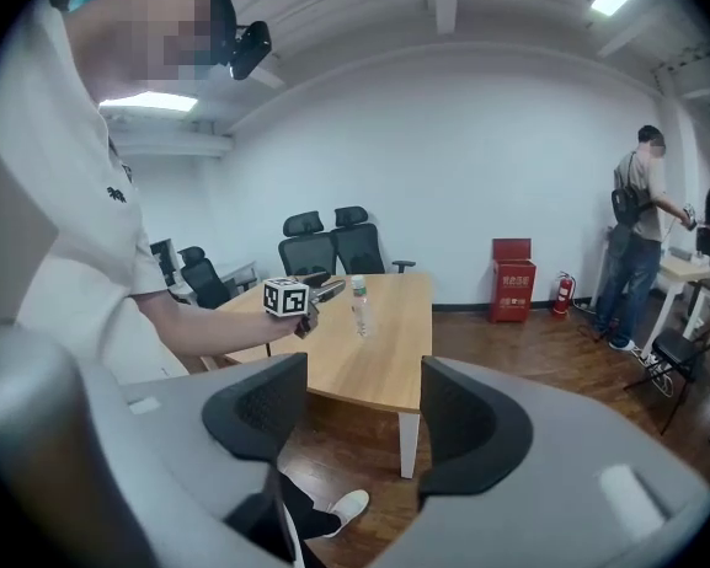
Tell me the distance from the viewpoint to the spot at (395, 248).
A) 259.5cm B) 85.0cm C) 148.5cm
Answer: C) 148.5cm
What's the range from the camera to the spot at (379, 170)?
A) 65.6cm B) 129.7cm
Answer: B) 129.7cm
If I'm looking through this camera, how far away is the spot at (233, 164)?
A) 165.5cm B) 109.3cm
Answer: A) 165.5cm
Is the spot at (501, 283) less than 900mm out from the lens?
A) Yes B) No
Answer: B) No
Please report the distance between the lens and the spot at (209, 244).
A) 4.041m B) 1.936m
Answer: B) 1.936m
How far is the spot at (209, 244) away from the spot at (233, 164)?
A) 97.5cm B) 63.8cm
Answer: A) 97.5cm
